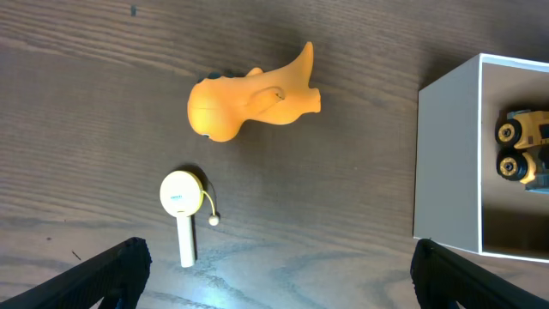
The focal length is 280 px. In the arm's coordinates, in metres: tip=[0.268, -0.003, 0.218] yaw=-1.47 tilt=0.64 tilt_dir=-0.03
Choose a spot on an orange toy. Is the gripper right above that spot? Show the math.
Orange toy: at (271, 97)
Spot straight below the gripper: (255, 218)
Gap right in the picture ~ 0.011 m
Gap up in the picture ~ 0.116 m
Picture right, in the arm's axes = (cos(yaw), sin(yaw)) = (cos(-1.47), sin(-1.47)) = (0.101, -0.995)
Picture up, in the arm's axes = (-sin(yaw), cos(yaw)) = (0.995, 0.101)
Move = gap right * picture right + gap up * picture up = 0.011 * (0.101, -0.995) + 0.116 * (0.995, 0.101) = (0.117, 0.001) m
Goal = tip + move = (0.268, -0.003) + (0.117, 0.001) = (0.385, -0.002) m
Length of the move = sqrt(0.117**2 + 0.001**2) = 0.117 m
Lined up (within 0.02 m)? 0.117 >= 0.02, so no
